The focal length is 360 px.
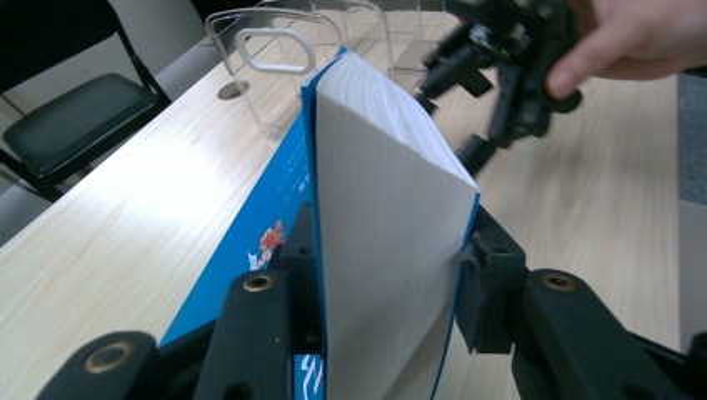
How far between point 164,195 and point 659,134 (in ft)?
1.62

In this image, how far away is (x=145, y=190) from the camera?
41.2cm

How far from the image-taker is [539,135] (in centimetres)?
22.7

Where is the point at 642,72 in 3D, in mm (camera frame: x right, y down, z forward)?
(198, -88, 245)

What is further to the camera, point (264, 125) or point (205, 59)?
point (205, 59)

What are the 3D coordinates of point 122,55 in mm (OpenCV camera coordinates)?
(-1006, -629, 1561)

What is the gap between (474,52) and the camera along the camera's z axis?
0.26 m

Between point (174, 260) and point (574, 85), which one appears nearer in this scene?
point (574, 85)

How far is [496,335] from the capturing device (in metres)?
0.08

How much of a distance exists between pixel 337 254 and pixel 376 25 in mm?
566

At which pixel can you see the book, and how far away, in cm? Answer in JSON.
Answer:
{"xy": [384, 207], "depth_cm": 7.0}

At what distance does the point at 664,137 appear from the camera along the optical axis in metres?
0.32

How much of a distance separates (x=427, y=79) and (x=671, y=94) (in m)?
0.26

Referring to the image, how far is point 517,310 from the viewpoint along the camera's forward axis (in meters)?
0.07

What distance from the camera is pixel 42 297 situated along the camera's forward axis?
1.117 feet

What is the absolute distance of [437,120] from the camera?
15.40 inches

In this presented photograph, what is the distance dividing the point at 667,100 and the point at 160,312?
50.6cm

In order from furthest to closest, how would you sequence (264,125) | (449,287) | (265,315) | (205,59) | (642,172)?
1. (205,59)
2. (264,125)
3. (642,172)
4. (449,287)
5. (265,315)
